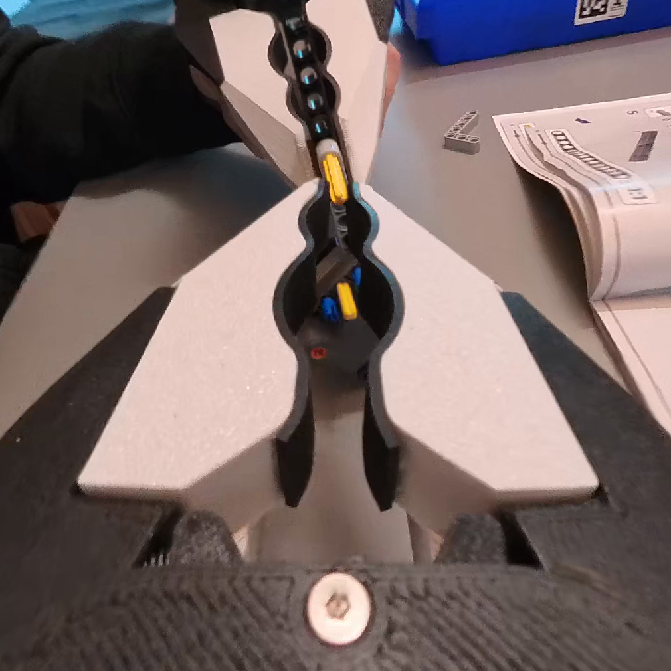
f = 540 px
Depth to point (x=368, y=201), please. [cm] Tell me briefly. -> Looks like 11.8 cm.
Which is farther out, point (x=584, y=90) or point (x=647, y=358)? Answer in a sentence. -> That would be point (x=584, y=90).
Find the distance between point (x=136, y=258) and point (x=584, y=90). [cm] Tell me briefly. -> Close to 31.4 cm.
